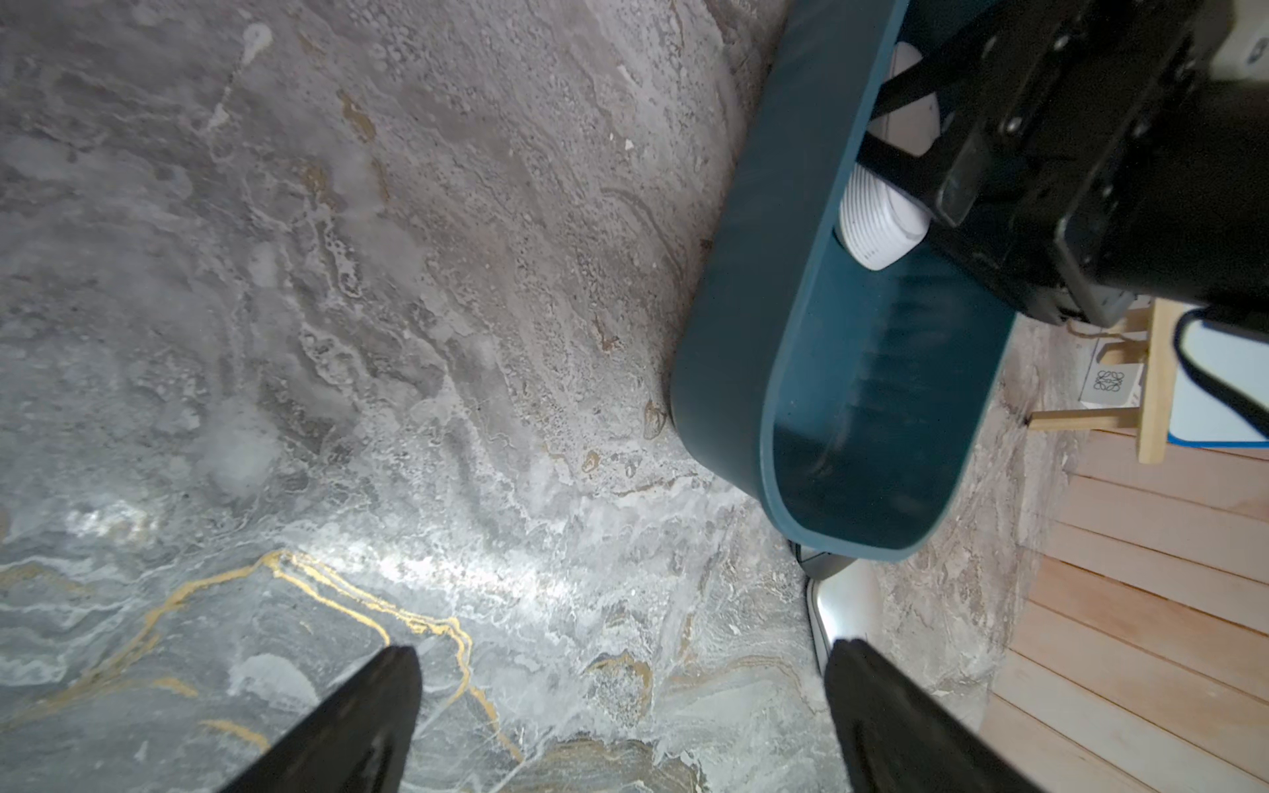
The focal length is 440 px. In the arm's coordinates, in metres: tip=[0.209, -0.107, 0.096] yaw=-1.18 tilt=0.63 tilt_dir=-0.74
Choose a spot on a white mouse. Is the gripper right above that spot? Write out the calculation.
White mouse: at (882, 226)
Spot straight below the gripper: (499, 510)
Gap right in the image ≈ 0.161 m
Gap up in the image ≈ 0.098 m
Image right, in the arm's axes = (cos(yaw), sin(yaw)) = (cos(-1.18), sin(-1.18)) = (0.381, -0.925)
Image up, in the arm's axes = (-sin(yaw), cos(yaw)) = (0.925, 0.381)
Move = gap right × image right + gap up × image up = 0.161 × (0.381, -0.925) + 0.098 × (0.925, 0.381) = (0.152, -0.112) m
Goal = tip + move = (0.209, -0.107) + (0.152, -0.112) = (0.361, -0.219) m
Distance to move = √(0.152² + (-0.112)²) = 0.189 m
Lined up (within 0.02 m)? 0.189 ≥ 0.02, so no
